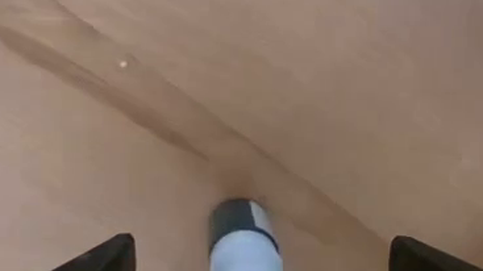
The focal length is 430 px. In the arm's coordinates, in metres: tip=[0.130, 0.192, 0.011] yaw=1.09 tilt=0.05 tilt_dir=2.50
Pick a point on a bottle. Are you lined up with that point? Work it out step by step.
Bottle: pixel (246, 263)
Going straight down, the gripper lands at: (271, 253)
Offset right in the image ≈ -0.006 m
Offset up in the image ≈ 0.001 m
Image right, in the arm's axes = (cos(yaw), sin(yaw)) = (cos(1.09), sin(1.09)) = (0.462, 0.887)
Image up, in the arm's axes = (-sin(yaw), cos(yaw)) = (-0.887, 0.462)
Move = offset right * image right + offset up * image up = -0.006 * (0.462, 0.887) + 0.001 * (-0.887, 0.462) = (-0.004, -0.005) m
New position = tip + move = (0.130, 0.192) + (-0.004, -0.005) = (0.126, 0.187) m
Length of the move = sqrt((-0.004)^2 + (-0.005)^2) = 0.006 m
Lined up (within 0.02 m)? 0.006 < 0.02, so yes
